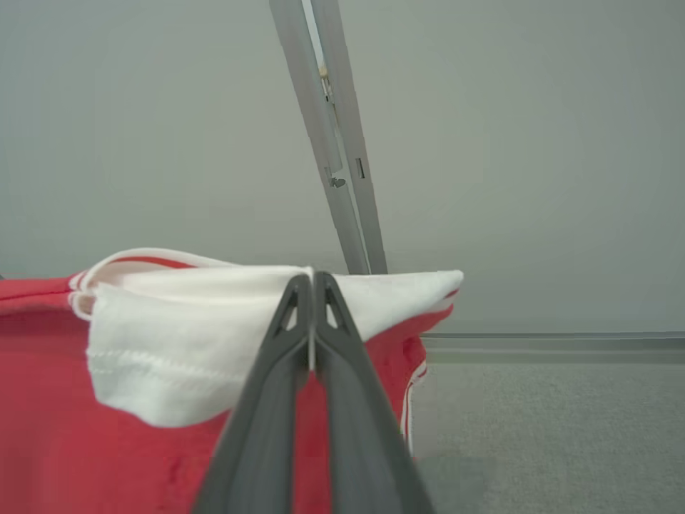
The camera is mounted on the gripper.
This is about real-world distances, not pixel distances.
Going straight from pixel (x=65, y=216) to pixel (x=472, y=225) covers 0.792 m.
In this image, the depth of pixel (x=296, y=37) is roughly 0.435 m.
The camera's distance to pixel (x=456, y=243) comes out to 0.621 m.
Looking through the camera, pixel (x=65, y=216) is about 0.667 m away.
The estimated distance from pixel (x=296, y=37) to pixel (x=456, y=243) is 0.400 m.
From the viewpoint of this photo, pixel (x=472, y=225) is 0.595 m away.
The z-distance from the camera to pixel (x=463, y=220) is 0.592 m.
